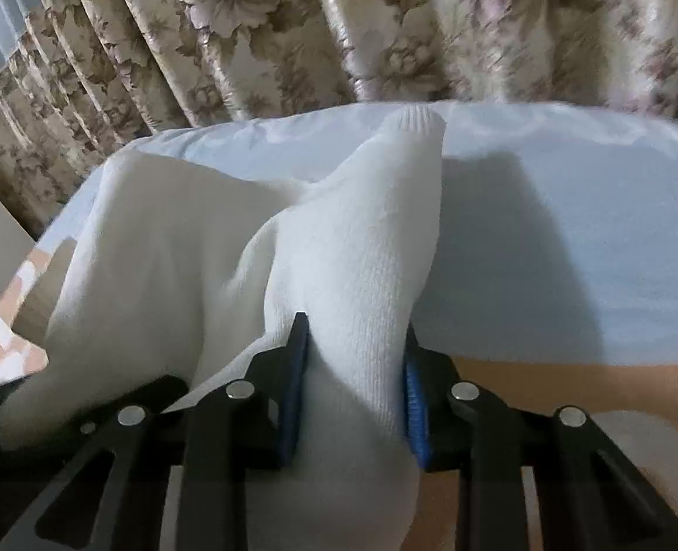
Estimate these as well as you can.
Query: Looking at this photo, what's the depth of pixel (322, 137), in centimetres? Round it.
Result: 32
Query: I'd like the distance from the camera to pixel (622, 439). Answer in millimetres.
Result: 113
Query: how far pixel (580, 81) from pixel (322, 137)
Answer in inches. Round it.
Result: 16
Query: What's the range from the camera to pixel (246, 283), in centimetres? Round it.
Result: 17
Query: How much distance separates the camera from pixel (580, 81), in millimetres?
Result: 387
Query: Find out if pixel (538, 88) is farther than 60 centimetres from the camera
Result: no
